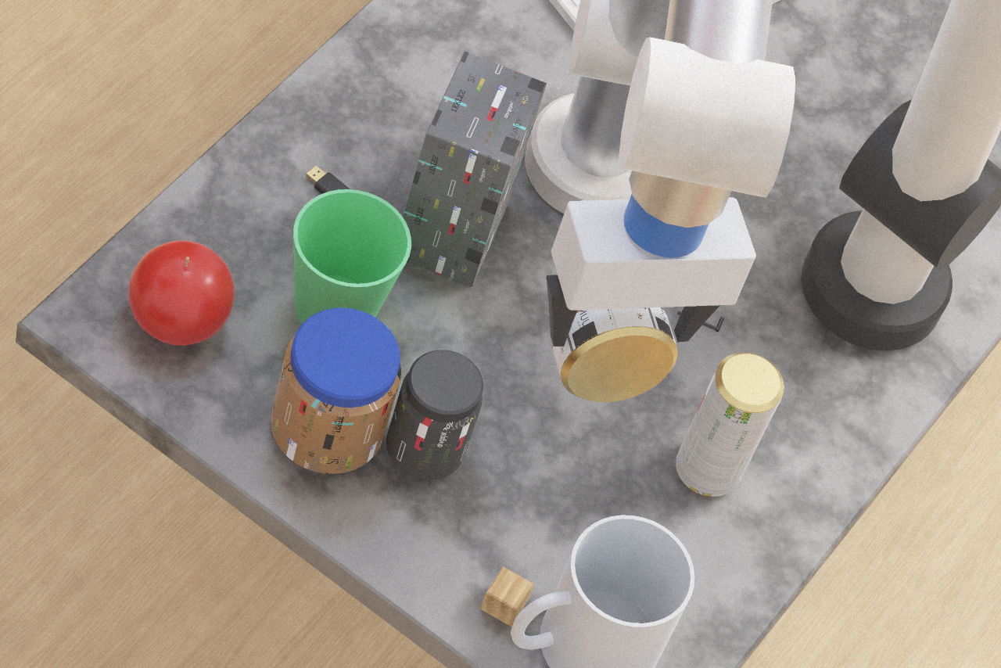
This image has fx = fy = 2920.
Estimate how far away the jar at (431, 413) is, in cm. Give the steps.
Physical size ≈ 6.0 cm
Opposite edges: (396, 402), (473, 427)
Apparent size = √((473 − 396)² + (427 − 402)²) = 81 px
Depth = focal length × physical size ÷ apparent size = 2920 × 6.0 ÷ 81 = 216.3 cm
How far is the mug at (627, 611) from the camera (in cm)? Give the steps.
Physical size ≈ 9.1 cm
Opposite edges: (564, 569), (668, 638)
Apparent size = √((668 − 564)² + (638 − 569)²) = 125 px
Depth = focal length × physical size ÷ apparent size = 2920 × 9.1 ÷ 125 = 212.6 cm
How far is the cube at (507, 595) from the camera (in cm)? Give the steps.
Physical size ≈ 3.6 cm
Opposite edges: (495, 617), (518, 576)
Apparent size = √((518 − 495)² + (617 − 576)²) = 47 px
Depth = focal length × physical size ÷ apparent size = 2920 × 3.6 ÷ 47 = 223.7 cm
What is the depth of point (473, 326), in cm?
232.3
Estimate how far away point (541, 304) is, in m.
2.35
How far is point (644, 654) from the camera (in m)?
2.11
